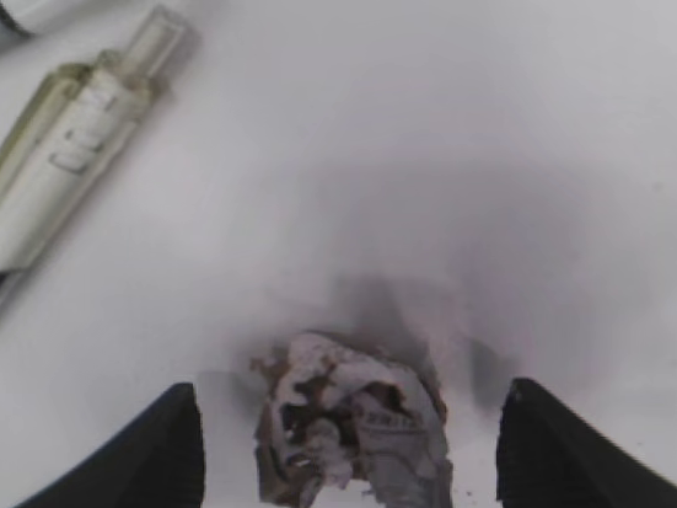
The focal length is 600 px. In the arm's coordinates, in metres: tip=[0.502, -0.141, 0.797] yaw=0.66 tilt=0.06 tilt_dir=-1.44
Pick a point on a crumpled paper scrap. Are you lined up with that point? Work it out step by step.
Crumpled paper scrap: at (350, 448)
Where the gripper would land: (346, 398)
Error right in the picture ≈ 0.001 m
Error up in the picture ≈ -0.001 m
Picture right, in the arm's axes = (cos(yaw), sin(yaw)) = (cos(0.66), sin(0.66)) = (0.790, 0.613)
Picture up, in the arm's axes = (-sin(yaw), cos(yaw)) = (-0.613, 0.790)
Move = error right × picture right + error up × picture up = 0.001 × (0.790, 0.613) + (-0.001) × (-0.613, 0.790) = (0.001, 0.000) m
Target = tip + move = (0.502, -0.141) + (0.001, 0.000) = (0.503, -0.141) m
Length of the move = √(0.001² + 0.000²) = 0.001 m
Lined up (within 0.02 m)? 0.001 < 0.02, so yes
